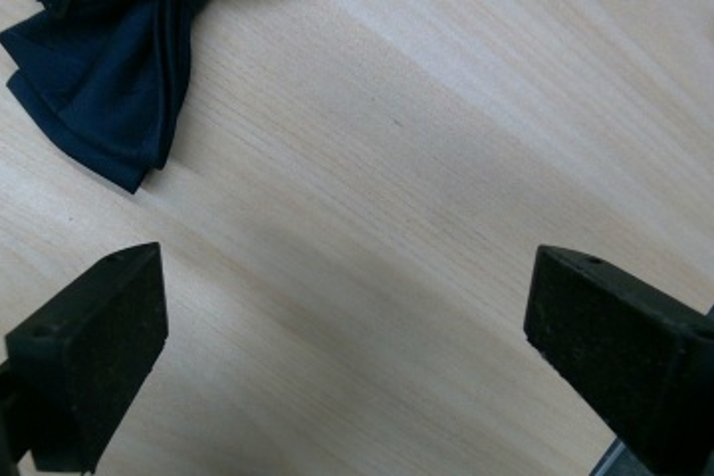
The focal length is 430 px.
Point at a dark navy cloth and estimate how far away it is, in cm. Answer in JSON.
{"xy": [100, 80], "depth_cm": 12.0}
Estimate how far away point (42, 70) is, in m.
0.12
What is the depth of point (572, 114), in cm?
13.8
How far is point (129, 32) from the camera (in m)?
0.12
